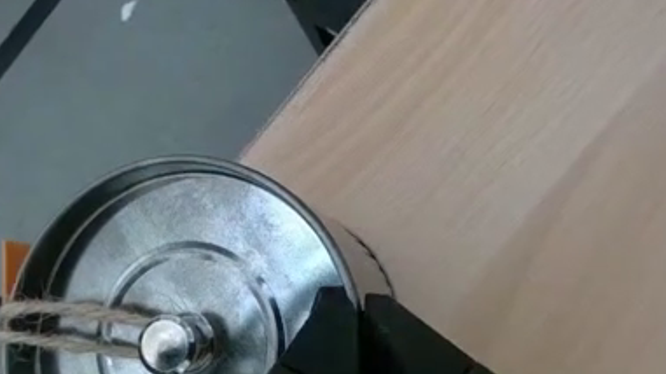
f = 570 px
Please verify whether the lens is less than 14 cm from the silver cup near <165, 345>. True or false? -> True.
Estimate the distance from the camera to pixel <282, 238>. -> 11.2 cm.
How far away from the viewer does pixel <483, 346> sit? -> 17.6 cm.
Pixel <546, 219>: less than 30 cm from camera? True or false? -> True.
How much distance separates the camera from pixel <549, 79>? -> 18.8 cm.
How far is pixel <91, 339> from where the picture was taken? -> 10.8 cm.
Distance of pixel <630, 16> from camera < 9.8 cm? True or false? -> False.
